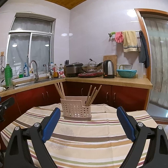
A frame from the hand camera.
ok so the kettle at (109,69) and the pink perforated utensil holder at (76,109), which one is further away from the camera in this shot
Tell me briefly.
the kettle

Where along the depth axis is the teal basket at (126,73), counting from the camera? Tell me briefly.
It's about 88.3 centimetres away.

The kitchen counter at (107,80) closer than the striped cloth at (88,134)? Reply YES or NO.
NO.

